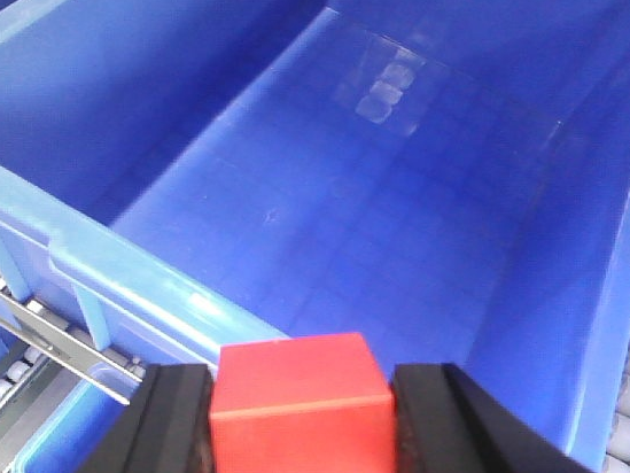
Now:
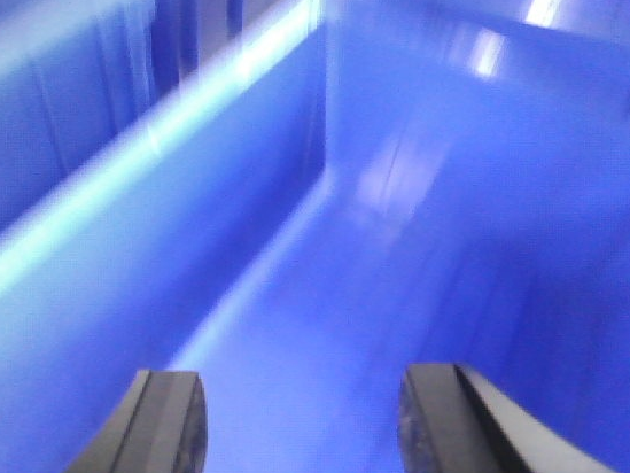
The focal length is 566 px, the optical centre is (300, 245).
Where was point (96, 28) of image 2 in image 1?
out of view
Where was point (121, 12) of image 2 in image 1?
out of view
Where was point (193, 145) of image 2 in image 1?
out of view
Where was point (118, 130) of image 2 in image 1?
out of view
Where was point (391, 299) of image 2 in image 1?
[380, 112]
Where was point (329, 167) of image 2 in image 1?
out of view
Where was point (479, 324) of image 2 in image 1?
[453, 137]
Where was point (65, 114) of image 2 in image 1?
out of view
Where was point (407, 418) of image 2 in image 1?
on the gripper
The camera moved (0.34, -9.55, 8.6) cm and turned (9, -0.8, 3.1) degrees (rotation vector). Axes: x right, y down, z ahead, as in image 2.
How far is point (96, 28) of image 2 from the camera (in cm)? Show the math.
Same point in image 1: out of view, so can't triangulate
Depth by eye ≈ 47.1 cm
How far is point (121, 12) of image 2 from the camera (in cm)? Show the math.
Same point in image 1: out of view, so can't triangulate
Depth by eye ≈ 46.8 cm
